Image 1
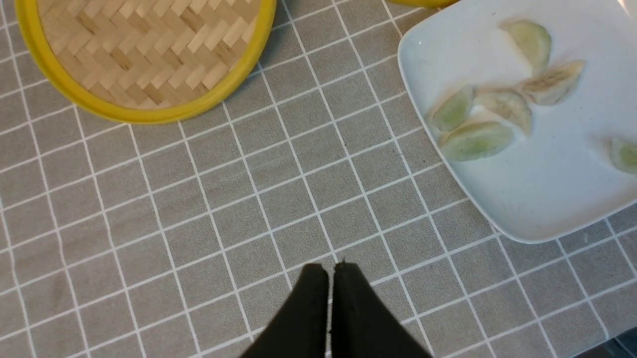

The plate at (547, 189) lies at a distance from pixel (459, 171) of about 3.1 in.
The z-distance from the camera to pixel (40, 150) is 17.7 in.
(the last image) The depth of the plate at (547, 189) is 15.9 in.
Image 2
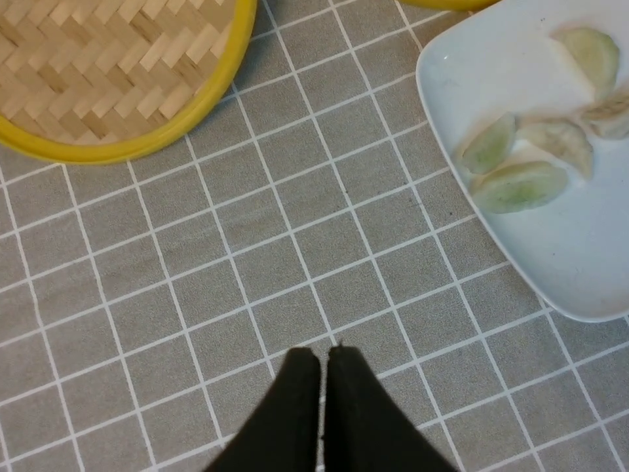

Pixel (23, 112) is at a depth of 17.8 in.
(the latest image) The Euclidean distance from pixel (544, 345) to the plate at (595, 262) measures 2.6 in.
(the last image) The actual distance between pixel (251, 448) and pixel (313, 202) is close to 14.0 in.
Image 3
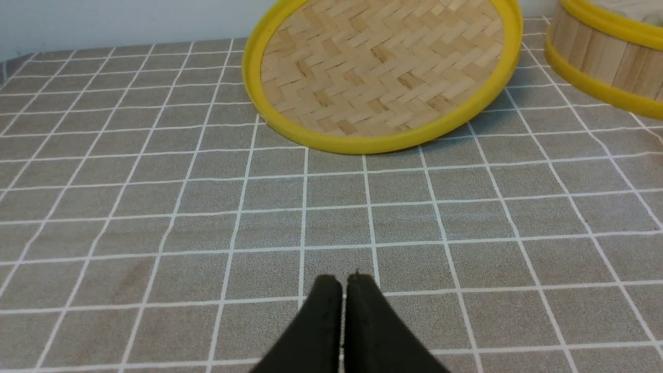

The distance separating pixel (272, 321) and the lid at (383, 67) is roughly 11.1 in.
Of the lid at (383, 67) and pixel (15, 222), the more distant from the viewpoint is the lid at (383, 67).
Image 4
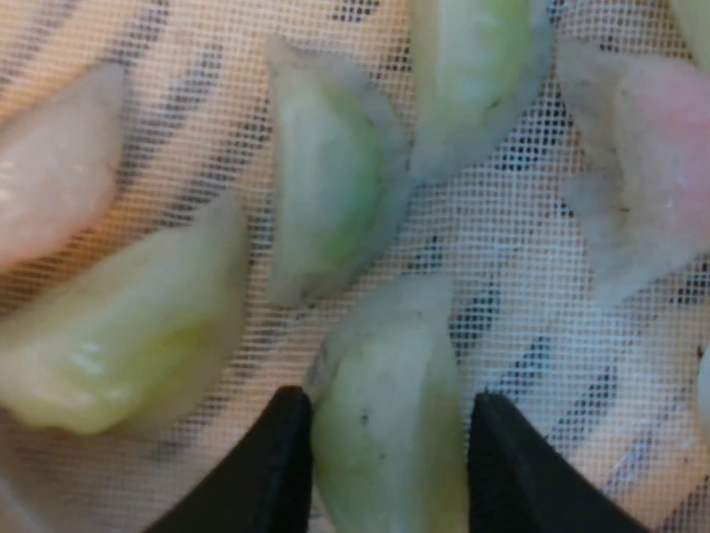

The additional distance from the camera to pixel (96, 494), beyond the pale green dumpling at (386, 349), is 0.9 in.
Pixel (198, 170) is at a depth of 4.8 in.
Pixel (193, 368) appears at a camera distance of 4.5 in.
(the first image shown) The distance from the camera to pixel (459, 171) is 16.1 in.
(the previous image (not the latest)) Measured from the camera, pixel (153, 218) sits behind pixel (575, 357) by 3.8 in.
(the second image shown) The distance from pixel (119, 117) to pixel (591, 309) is 14.1 in.
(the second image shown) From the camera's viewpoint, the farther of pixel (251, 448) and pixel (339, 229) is pixel (339, 229).
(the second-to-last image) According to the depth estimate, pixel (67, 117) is 17.9 in from the camera.
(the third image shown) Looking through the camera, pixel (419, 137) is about 14.7 in away.
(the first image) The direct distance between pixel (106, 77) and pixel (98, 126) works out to 2.0 in.
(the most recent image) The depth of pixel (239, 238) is 4.6 in.
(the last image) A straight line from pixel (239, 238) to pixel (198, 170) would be 0.6 in long.
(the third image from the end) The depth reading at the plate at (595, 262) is 15.8 in.
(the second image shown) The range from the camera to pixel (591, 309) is 15.2 in.
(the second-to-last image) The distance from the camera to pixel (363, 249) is 12.1 in.
